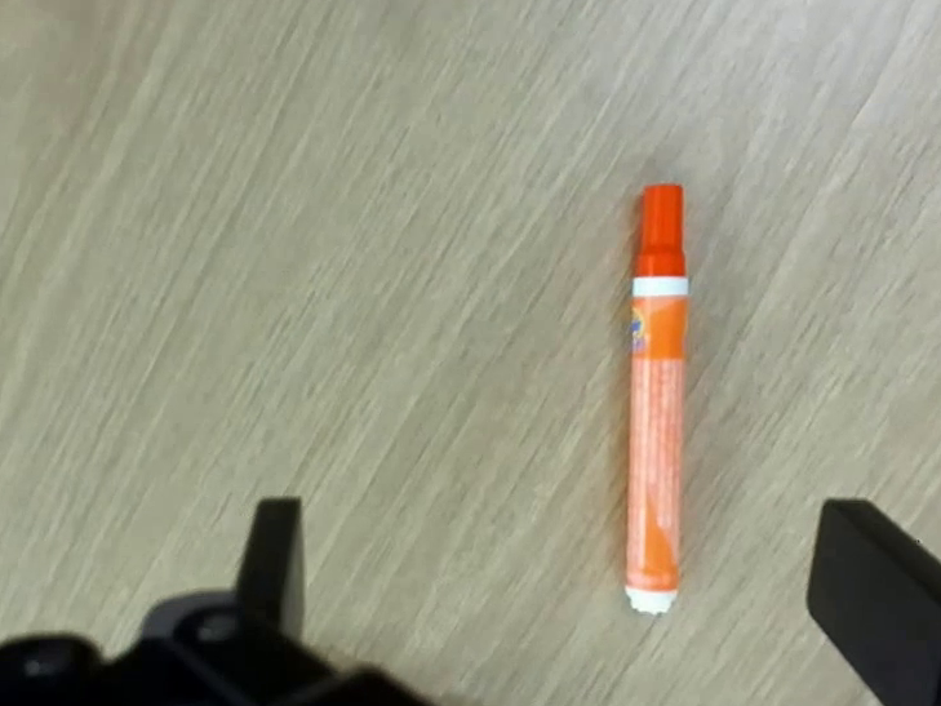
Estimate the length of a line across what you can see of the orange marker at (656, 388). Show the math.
Physical size: about 13.0 cm
Endpoints: (649, 612), (663, 185)
Apparent size = sqrt((663 - 649)^2 + (612 - 185)^2) = 427 px
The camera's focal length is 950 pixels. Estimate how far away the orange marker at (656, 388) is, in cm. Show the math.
Depth = focal length * physical size / apparent size = 950 * 13.0 / 427 = 28.9 cm
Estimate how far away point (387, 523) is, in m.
0.314
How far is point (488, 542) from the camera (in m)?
0.311
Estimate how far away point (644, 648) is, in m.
0.309
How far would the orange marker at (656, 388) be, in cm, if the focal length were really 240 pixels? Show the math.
Depth = focal length * physical size / apparent size = 240 * 13.0 / 427 = 7.3 cm
